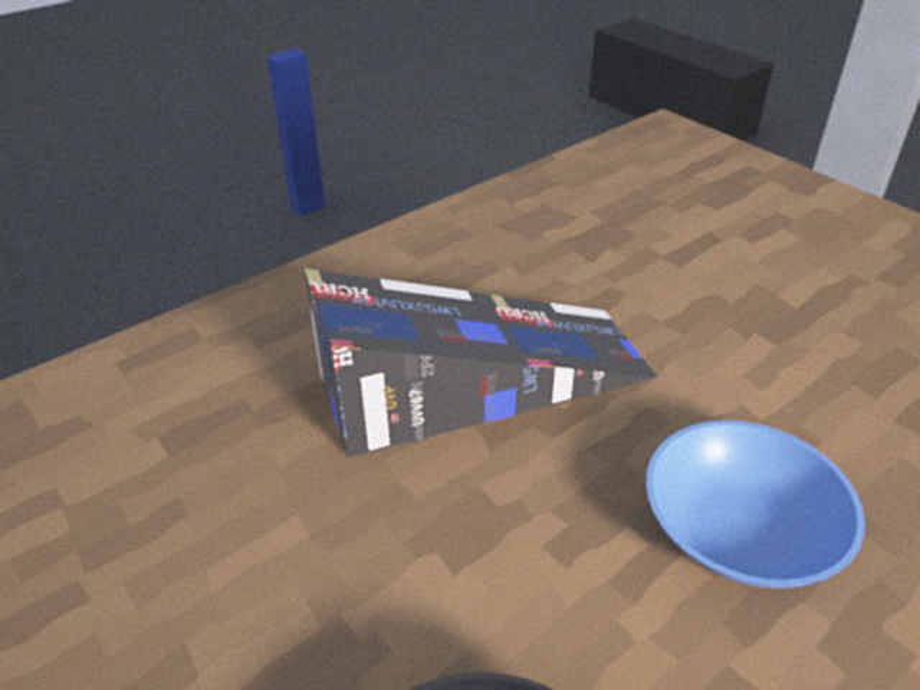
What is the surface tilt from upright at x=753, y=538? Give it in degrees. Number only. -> 90
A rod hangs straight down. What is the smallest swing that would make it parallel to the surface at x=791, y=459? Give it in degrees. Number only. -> 34
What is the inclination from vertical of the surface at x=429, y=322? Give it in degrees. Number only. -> 68
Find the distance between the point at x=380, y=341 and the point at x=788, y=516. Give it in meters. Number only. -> 0.221
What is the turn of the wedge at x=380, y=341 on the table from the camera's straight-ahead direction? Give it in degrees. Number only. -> 71
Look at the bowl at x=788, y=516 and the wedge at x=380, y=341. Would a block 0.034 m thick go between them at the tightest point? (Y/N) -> Y
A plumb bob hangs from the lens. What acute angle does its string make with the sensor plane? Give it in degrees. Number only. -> 40
